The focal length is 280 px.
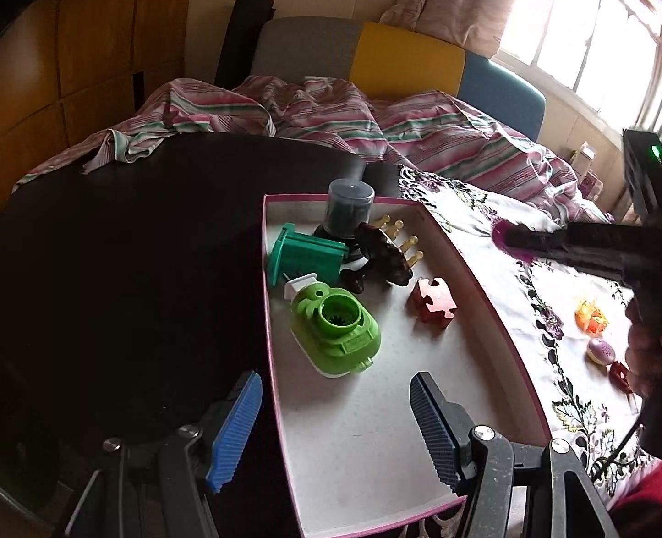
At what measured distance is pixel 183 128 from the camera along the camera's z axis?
0.502 meters

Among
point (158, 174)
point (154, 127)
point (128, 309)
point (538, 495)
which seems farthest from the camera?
point (154, 127)

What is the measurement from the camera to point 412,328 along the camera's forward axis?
0.753 feet

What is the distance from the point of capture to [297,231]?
0.982ft

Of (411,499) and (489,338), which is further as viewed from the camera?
(489,338)

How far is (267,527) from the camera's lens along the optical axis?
0.110m

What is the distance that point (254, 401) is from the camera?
0.325 feet

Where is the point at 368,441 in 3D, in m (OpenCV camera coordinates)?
(0.024, 0.112, 0.158)

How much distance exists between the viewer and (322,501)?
0.126m

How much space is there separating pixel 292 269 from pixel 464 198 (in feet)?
1.237

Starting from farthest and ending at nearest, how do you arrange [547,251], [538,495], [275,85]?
1. [275,85]
2. [547,251]
3. [538,495]

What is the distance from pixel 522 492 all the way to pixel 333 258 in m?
0.257

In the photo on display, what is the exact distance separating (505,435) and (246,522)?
20.2 cm

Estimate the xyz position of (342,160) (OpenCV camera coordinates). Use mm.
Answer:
(21, -196, 482)

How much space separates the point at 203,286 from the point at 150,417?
12.4 cm

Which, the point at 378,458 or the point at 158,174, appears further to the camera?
the point at 158,174

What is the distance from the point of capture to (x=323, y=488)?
0.132m

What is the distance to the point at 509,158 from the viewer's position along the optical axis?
0.571 m

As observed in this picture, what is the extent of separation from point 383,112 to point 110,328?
2.652ft

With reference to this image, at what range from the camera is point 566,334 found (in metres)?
0.274

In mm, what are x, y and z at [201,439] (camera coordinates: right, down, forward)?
(-39, 49, 66)

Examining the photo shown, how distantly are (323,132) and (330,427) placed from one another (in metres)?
0.636
